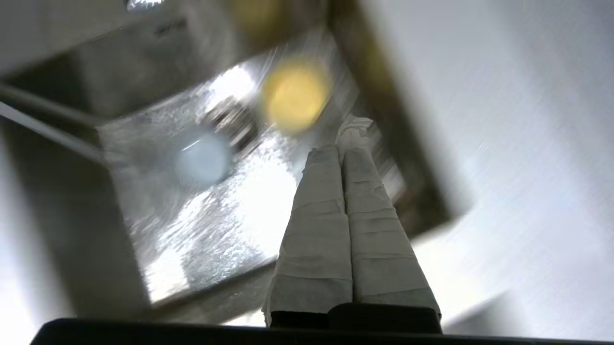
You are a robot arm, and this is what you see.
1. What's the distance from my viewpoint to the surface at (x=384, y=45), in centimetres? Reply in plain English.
38.7cm or so.
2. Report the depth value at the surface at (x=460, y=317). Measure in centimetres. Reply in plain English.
I'd estimate 34.5cm.
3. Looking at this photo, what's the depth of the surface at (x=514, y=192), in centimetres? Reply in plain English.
35.9cm.
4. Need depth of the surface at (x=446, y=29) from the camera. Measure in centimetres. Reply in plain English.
About 39.0cm from the camera.
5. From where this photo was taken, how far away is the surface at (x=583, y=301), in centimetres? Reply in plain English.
I'd say 34.2cm.
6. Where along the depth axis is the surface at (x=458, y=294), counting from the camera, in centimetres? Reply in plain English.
I'd estimate 34.8cm.
